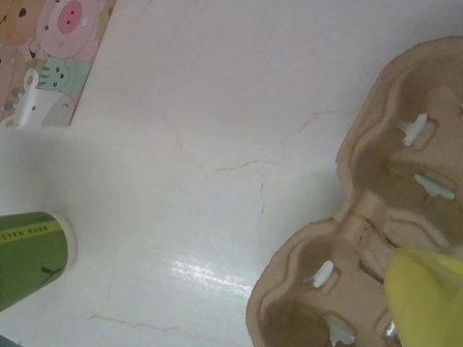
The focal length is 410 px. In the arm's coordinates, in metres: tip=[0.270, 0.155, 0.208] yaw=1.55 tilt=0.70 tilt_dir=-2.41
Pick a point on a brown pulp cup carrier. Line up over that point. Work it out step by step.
Brown pulp cup carrier: pixel (426, 151)
Spot straight below the gripper: (335, 181)
Gap right in the image ≈ 0.051 m
Gap up in the image ≈ 0.021 m
Image right, in the arm's axes = (cos(yaw), sin(yaw)) = (cos(1.55), sin(1.55)) = (0.021, 1.000)
Image up, in the arm's axes = (-sin(yaw), cos(yaw)) = (-1.000, 0.021)
Move = gap right × image right + gap up × image up = 0.051 × (0.021, 1.000) + 0.021 × (-1.000, 0.021) = (-0.020, 0.051) m
Target = tip + move = (0.270, 0.155) + (-0.020, 0.051) = (0.250, 0.206) m
Distance to move = √((-0.020)² + 0.051²) = 0.055 m
Already lined up (within 0.02 m)? 0.055 ≥ 0.02, so no
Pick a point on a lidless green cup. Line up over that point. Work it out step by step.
Lidless green cup: pixel (28, 250)
Spot straight below the gripper: (335, 181)
Gap right in the image ≈ -0.227 m
Gap up in the image ≈ -0.065 m
Image right, in the arm's axes = (cos(yaw), sin(yaw)) = (cos(1.55), sin(1.55)) = (0.021, 1.000)
Image up, in the arm's axes = (-sin(yaw), cos(yaw)) = (-1.000, 0.021)
Move = gap right × image right + gap up × image up = -0.227 × (0.021, 1.000) + (-0.065) × (-1.000, 0.021) = (0.060, -0.228) m
Target = tip + move = (0.270, 0.155) + (0.060, -0.228) = (0.330, -0.073) m
Distance to move = √(0.060² + (-0.228)²) = 0.236 m
Already lined up (within 0.02 m)? 0.236 ≥ 0.02, so no
